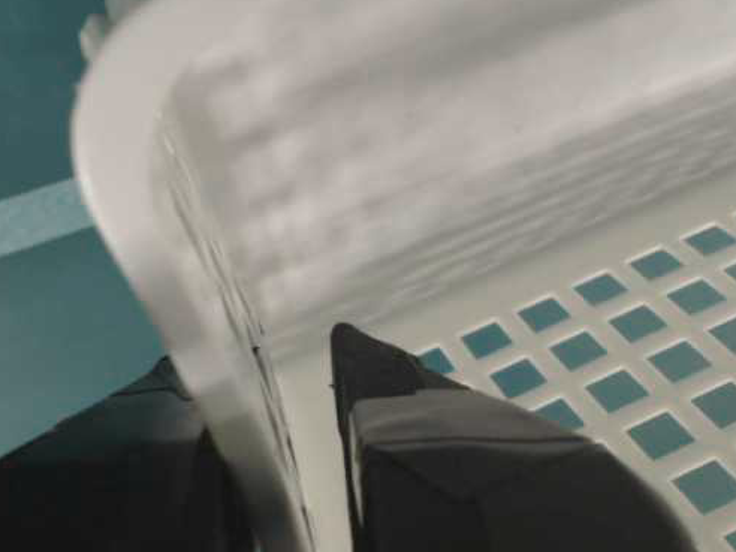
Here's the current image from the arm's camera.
Input: How far is it from point (11, 184) over to point (106, 332), in millimeters?
Output: 44
Input: How far is point (14, 394) to point (42, 77), in millimeters?
Output: 78
Input: Camera-to-point (24, 162) range, in millimeters?
Output: 200
